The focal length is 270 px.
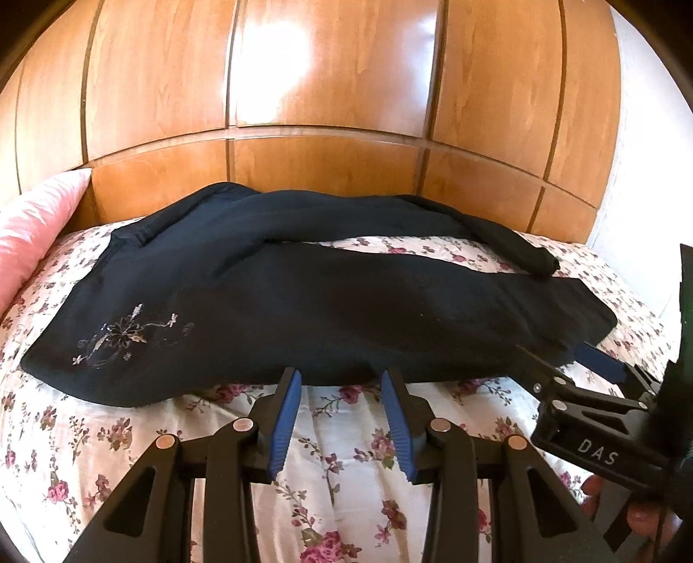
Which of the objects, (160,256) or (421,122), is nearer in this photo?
(160,256)

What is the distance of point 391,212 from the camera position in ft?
1.300

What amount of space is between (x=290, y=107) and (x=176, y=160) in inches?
9.78

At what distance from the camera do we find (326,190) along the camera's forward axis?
0.496 metres

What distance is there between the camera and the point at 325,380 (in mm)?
155

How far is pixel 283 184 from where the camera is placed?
1.565ft

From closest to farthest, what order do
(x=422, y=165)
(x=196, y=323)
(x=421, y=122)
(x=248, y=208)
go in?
(x=196, y=323) → (x=248, y=208) → (x=421, y=122) → (x=422, y=165)

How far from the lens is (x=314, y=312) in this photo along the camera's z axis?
21.1 cm

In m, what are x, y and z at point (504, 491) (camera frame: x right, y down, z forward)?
(0.045, 0.053, 0.049)

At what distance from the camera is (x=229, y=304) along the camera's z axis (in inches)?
7.88

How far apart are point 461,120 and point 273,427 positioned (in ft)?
1.964

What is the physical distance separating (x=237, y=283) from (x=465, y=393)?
0.216m

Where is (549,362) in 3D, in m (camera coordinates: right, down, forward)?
(0.188, 0.056, 0.181)

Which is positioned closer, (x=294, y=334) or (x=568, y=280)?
(x=294, y=334)

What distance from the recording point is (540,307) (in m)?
0.261

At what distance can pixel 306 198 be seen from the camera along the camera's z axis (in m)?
0.380

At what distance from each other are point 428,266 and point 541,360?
19.5cm
